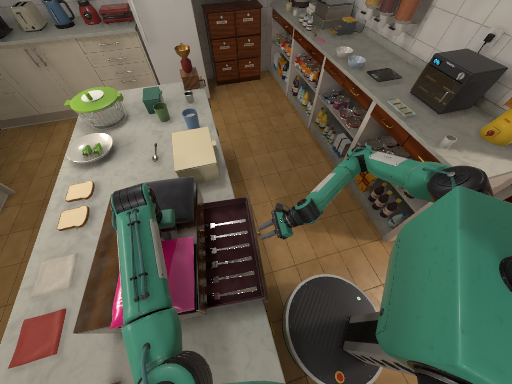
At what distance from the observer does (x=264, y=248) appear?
172.6 centimetres

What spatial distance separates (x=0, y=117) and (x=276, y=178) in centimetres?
341.9

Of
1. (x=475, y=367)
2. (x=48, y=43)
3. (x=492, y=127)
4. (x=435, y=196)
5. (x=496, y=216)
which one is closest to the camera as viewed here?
(x=475, y=367)

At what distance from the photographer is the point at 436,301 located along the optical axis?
0.329m

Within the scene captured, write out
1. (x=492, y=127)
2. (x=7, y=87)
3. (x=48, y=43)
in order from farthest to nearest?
1. (x=7, y=87)
2. (x=48, y=43)
3. (x=492, y=127)

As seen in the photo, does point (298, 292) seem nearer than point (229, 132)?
Yes

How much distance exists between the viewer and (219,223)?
877 mm

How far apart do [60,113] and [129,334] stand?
3573 mm

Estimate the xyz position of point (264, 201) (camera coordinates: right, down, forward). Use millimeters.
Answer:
(83, 93, 1993)

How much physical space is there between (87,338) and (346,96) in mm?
2648

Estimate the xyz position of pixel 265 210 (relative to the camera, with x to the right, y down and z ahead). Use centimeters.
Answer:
(9.0, 17.6, 193.5)

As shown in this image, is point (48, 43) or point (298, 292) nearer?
point (298, 292)

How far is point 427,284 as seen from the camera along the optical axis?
365 mm

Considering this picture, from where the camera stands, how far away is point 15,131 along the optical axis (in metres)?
2.608

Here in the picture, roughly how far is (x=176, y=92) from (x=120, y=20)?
1.609m

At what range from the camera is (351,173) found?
819 mm

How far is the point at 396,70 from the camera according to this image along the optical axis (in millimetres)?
1672

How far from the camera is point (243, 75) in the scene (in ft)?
10.397

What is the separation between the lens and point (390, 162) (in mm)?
684

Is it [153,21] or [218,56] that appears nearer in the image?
[153,21]

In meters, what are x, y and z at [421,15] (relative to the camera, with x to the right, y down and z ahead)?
(1.282, -1.367, 1.577)

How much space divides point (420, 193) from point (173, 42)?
280.4 centimetres

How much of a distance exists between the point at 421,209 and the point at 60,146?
3.678 m
